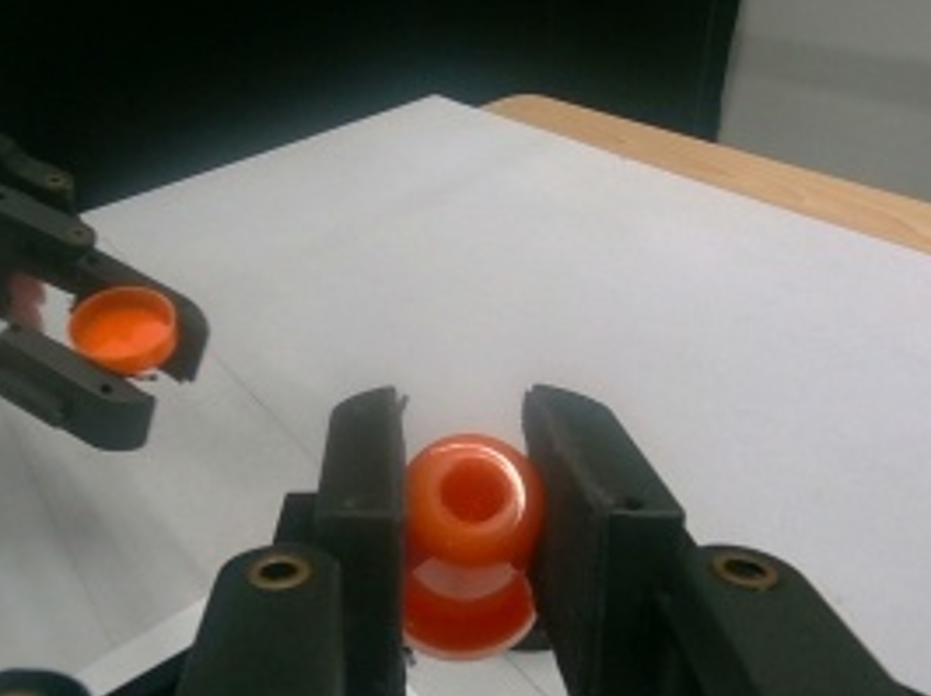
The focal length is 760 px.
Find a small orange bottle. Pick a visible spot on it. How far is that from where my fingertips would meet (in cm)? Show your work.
Where the fingertips would meet: at (457, 452), depth ≈ 11.2 cm
Small orange bottle: at (474, 526), depth ≈ 9.1 cm
Ahead = object depth − fingertip depth = 9.1 − 11.2 = -2.1 cm
Right of the fingertips ≈ 0.0 cm
Down from the fingertips ≈ 0.8 cm
Total distance = √(ahead² + right² + down²) = √((-2.1)² + 0.0² + 0.8²) = 2.2 cm
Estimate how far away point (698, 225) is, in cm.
40.7
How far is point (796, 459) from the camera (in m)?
0.268
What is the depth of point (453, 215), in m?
0.444
